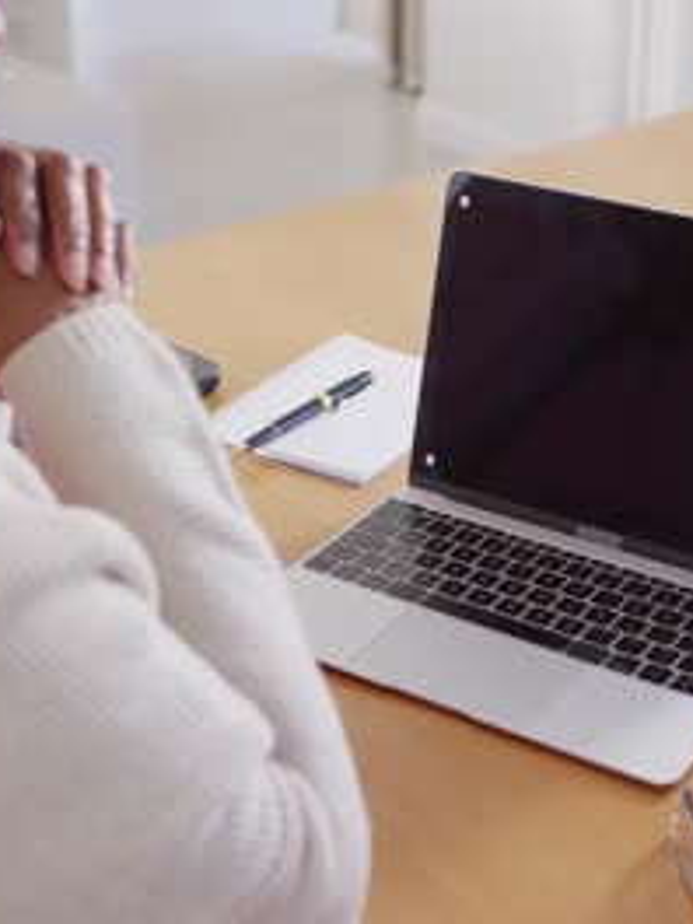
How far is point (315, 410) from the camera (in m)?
1.396
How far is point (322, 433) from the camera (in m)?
1.396
